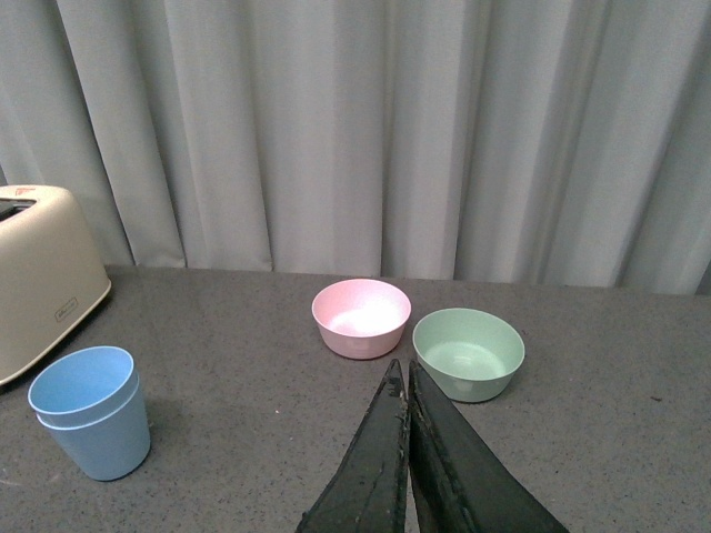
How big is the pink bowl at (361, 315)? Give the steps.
True size ≈ 11.5 cm
Edge pixels: (314, 319), (407, 319)
Size in the image = 407 − 314 = 93 px
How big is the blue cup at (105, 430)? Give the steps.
True size ≈ 11.6 cm
Edge pixels: (68, 355), (127, 473)
Size in the image = √((127 − 68)² + (473 − 355)²) = 132 px
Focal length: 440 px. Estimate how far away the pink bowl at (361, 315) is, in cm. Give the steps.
Distance from the camera = focal length × true size / size in the image = 440 × 11.5 / 93 = 54.4 cm
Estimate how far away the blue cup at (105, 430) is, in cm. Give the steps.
Distance from the camera = focal length × true size / size in the image = 440 × 11.6 / 132 = 38.7 cm
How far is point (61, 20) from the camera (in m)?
0.550
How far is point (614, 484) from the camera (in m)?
0.385
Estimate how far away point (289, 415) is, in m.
0.453
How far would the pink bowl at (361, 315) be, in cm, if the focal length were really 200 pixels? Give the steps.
Distance from the camera = focal length × true size / size in the image = 200 × 11.5 / 93 = 24.7 cm
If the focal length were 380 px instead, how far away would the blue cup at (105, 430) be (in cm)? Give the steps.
Distance from the camera = focal length × true size / size in the image = 380 × 11.6 / 132 = 33.4 cm
